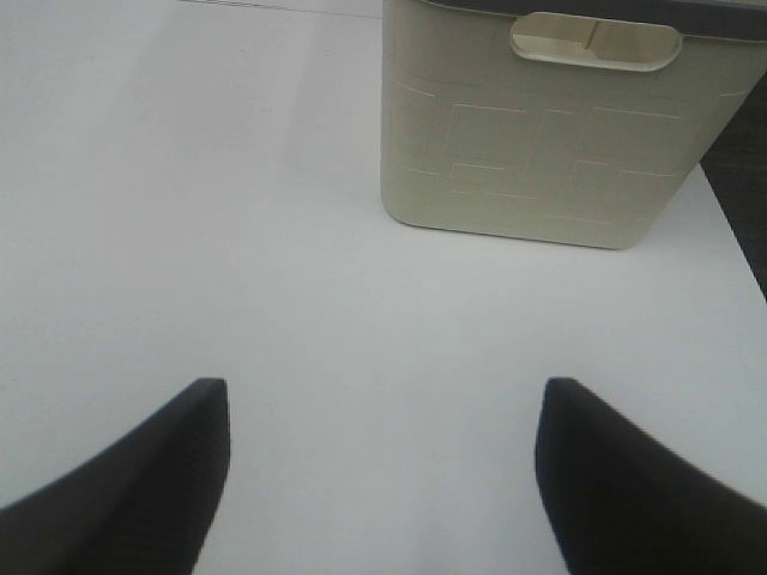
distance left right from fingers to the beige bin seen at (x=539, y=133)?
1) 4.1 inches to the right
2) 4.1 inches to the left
1
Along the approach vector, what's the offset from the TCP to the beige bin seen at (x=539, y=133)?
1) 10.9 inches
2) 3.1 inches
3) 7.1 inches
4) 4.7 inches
1
